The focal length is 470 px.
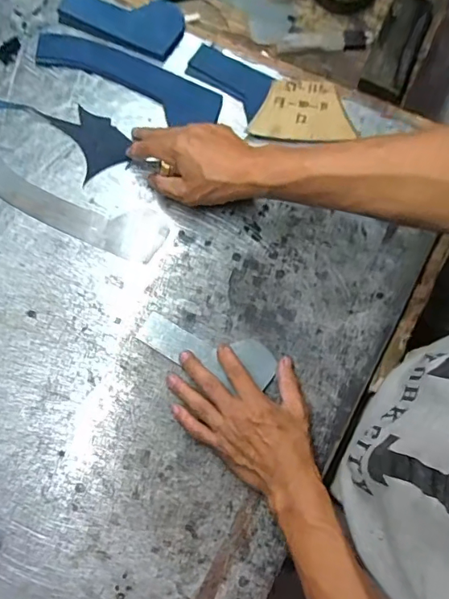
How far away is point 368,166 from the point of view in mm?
432

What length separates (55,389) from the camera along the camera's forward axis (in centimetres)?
47.1

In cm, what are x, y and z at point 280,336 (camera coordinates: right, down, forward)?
(5.9, 4.3, 51.6)

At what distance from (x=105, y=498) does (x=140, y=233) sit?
0.953 ft

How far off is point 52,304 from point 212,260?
183mm

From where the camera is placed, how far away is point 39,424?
0.457 metres

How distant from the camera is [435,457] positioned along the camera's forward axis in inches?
12.60

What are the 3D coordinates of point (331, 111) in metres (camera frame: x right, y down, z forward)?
(0.119, -0.211, 0.602)

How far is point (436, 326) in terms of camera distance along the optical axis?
1665 millimetres

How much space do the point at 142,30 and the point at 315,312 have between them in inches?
15.47

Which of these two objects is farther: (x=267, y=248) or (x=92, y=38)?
(x=92, y=38)

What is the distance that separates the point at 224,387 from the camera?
472 millimetres

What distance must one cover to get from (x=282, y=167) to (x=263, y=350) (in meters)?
0.179

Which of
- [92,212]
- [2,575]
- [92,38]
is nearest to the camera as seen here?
[2,575]

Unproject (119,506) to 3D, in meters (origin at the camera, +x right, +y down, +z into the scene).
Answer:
(-0.105, 0.210, 0.441)

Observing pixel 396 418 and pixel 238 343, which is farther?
pixel 238 343

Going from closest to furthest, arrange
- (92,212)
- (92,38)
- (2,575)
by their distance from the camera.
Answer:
(2,575) → (92,212) → (92,38)

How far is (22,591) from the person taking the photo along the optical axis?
40.4 centimetres

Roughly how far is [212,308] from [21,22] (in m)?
0.428

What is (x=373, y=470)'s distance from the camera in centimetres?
38.8

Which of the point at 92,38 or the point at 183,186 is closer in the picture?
the point at 183,186

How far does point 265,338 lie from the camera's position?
513 millimetres

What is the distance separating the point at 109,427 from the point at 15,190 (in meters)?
0.289
